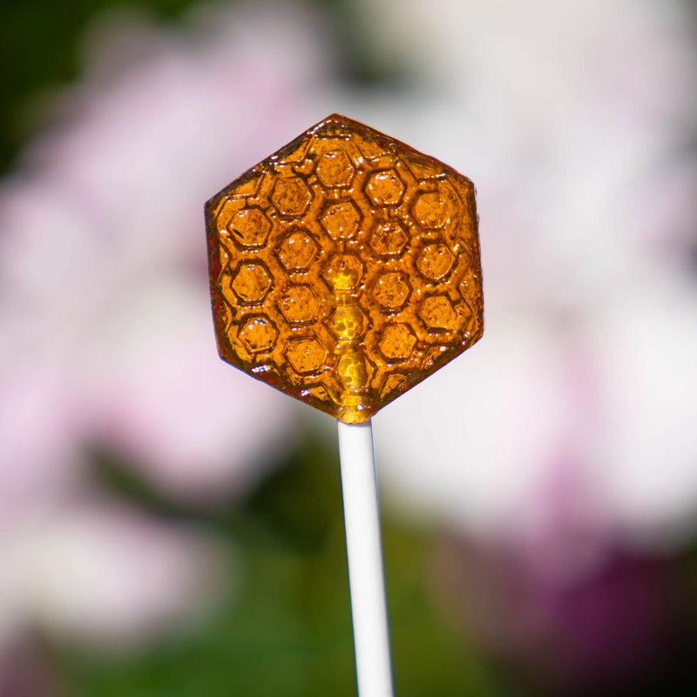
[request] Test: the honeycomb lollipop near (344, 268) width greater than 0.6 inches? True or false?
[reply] true
